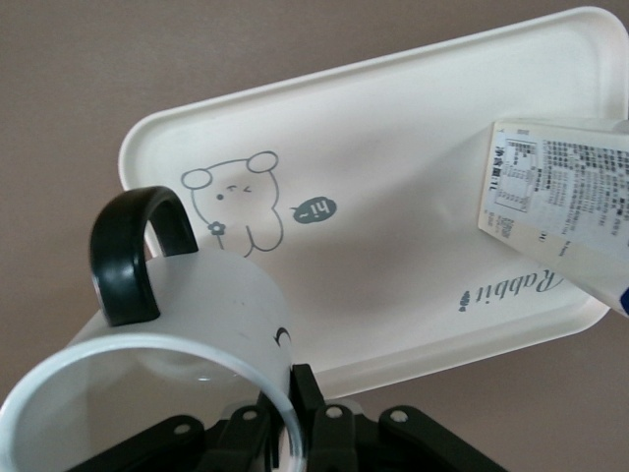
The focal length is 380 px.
(1) Say how far pixel (592, 47) is from the cup at pixel (148, 394). No need to be exact. Spell it out.
Solution: Thirty-one centimetres
(2) Between the cup at pixel (148, 394) and pixel (150, 106), which is at greater depth?
Solution: Pixel (150, 106)
(3) What's the range from the camera to pixel (145, 320)? No need to be exact. Spell it out.
Solution: Twelve centimetres
